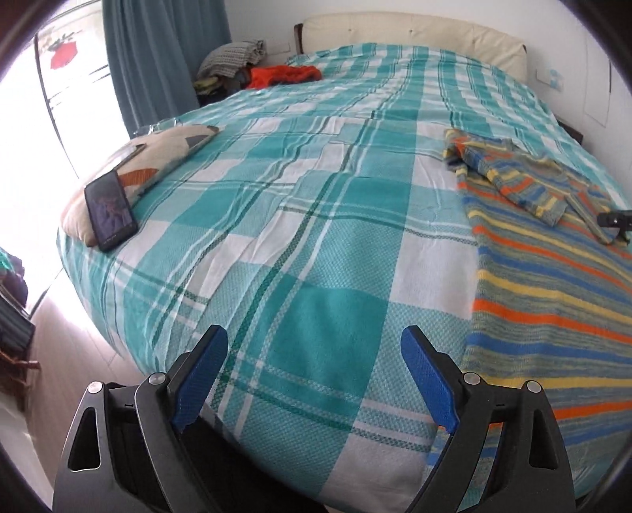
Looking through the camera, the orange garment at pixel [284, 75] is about 1004mm away.
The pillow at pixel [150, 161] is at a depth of 351mm.
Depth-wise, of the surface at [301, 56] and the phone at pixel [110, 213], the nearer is the phone at pixel [110, 213].
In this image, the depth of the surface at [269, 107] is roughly 581mm.
